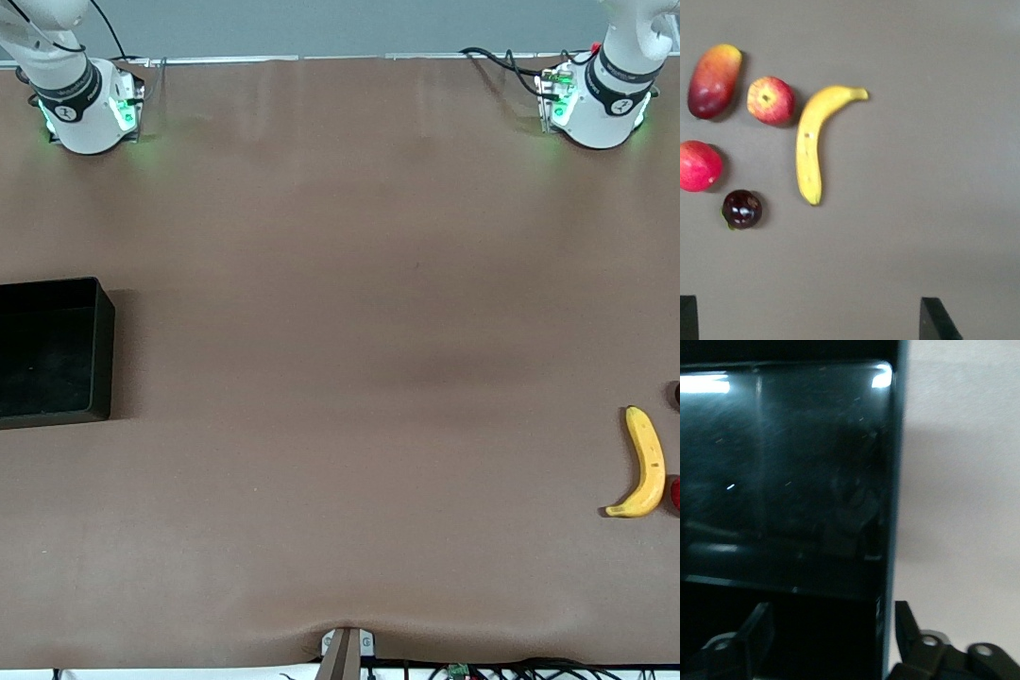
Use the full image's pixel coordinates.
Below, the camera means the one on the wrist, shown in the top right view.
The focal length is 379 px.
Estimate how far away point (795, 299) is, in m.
0.603
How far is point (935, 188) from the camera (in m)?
0.581
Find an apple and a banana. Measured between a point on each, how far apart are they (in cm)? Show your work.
Apple: pixel (771, 99), depth ≈ 54.0 cm
Banana: pixel (815, 140), depth ≈ 56.5 cm
Difference across the image ≈ 8.4 cm
Depth difference = 56.5 − 54.0 = 2.5 cm
Total distance = √(difference across the image² + depth difference²) = √(8.4² + 2.5²) = 8.8 cm
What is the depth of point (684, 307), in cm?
13.7
